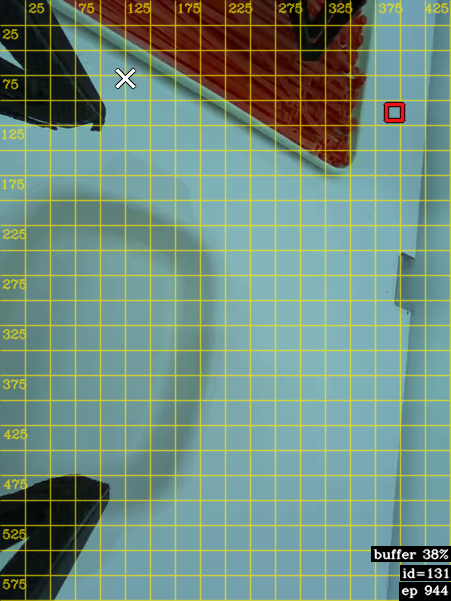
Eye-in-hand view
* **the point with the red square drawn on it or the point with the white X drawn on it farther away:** point with the red square drawn on it
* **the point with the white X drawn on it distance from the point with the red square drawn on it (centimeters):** 33.4
